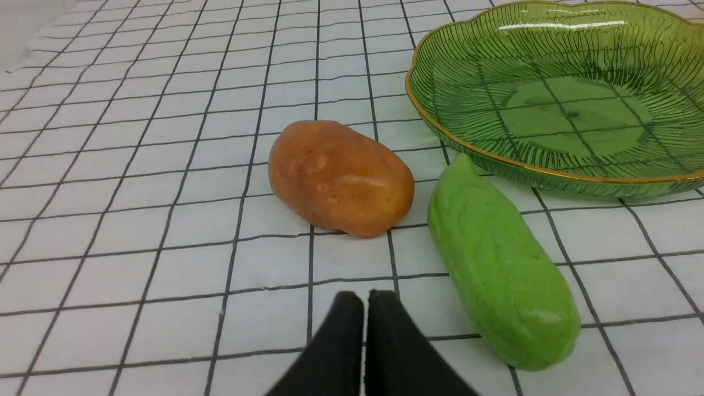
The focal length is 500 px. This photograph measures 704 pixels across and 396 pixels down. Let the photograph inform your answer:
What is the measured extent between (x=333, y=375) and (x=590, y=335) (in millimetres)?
205

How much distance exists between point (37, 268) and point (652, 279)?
13.82 inches

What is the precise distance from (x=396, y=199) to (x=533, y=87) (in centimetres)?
20.7

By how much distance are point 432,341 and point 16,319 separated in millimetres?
226

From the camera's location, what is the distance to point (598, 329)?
24.4 centimetres

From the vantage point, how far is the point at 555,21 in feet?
1.392

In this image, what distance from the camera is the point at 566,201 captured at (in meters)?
0.311

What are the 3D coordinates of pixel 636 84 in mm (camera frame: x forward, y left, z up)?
(398, -224, 95)

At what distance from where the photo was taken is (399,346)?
8.9 centimetres

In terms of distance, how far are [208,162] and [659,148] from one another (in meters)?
0.317

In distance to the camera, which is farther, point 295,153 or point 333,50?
point 333,50

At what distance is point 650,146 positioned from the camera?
0.342 meters

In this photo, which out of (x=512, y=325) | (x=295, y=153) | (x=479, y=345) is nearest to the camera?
(x=512, y=325)

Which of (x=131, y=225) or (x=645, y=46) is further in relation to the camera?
(x=645, y=46)

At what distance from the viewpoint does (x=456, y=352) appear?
240 millimetres

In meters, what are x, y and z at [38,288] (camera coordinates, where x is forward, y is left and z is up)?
(0.290, 0.184, -0.049)

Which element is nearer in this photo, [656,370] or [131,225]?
[656,370]

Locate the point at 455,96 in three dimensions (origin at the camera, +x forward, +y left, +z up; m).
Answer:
(0.406, -0.082, 0.088)

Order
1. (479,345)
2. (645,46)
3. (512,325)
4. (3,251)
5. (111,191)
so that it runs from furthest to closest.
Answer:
(645,46) → (111,191) → (3,251) → (479,345) → (512,325)

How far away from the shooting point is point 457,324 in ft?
0.822

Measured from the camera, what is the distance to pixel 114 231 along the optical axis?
321mm

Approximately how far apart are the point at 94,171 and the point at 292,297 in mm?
204

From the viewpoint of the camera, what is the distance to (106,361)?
0.822ft
